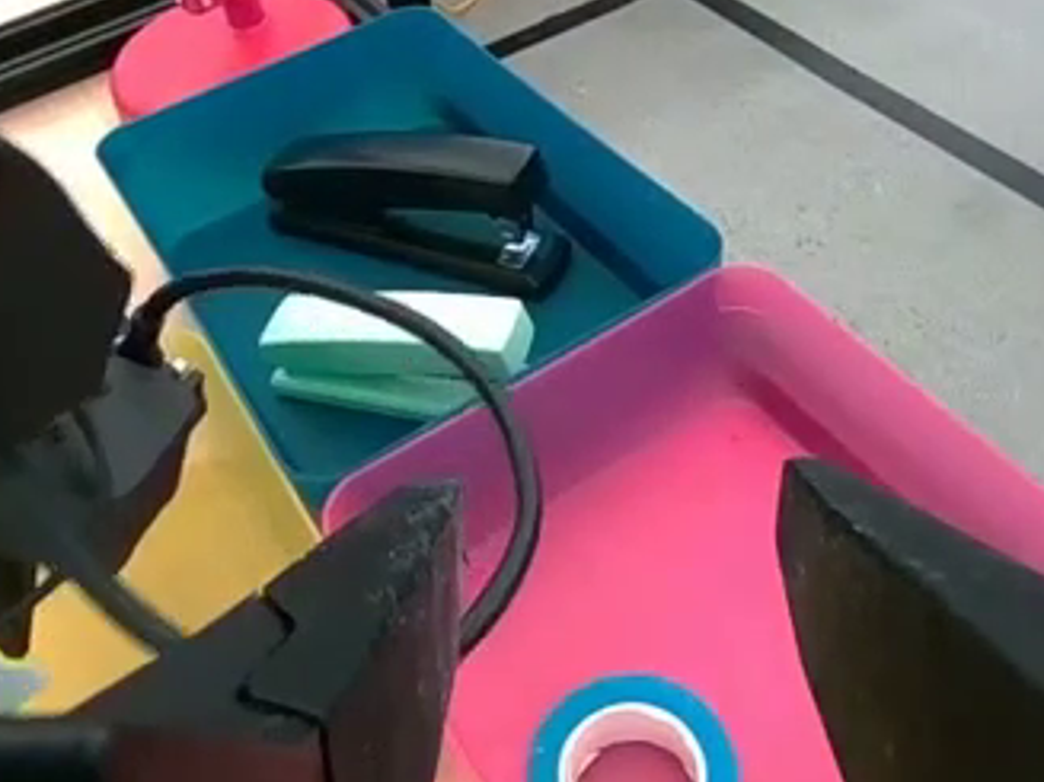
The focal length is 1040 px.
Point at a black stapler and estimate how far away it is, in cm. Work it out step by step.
Position in the image: (419, 196)
Endpoints: (403, 261), (438, 132)
Apparent span = sqrt((438 - 403)**2 + (261 - 132)**2) = 134 px
True span ~ 6.5 cm
Distance from the camera = focal length * true span / apparent span = 1040 * 6.5 / 134 = 50.4 cm
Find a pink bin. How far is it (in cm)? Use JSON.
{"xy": [729, 384], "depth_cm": 41.6}
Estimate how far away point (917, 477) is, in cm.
35.1
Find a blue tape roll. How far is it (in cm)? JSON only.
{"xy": [630, 706], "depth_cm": 31.5}
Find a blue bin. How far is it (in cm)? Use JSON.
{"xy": [397, 78], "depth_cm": 54.9}
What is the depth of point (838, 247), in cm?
166.4
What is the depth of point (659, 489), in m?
0.396
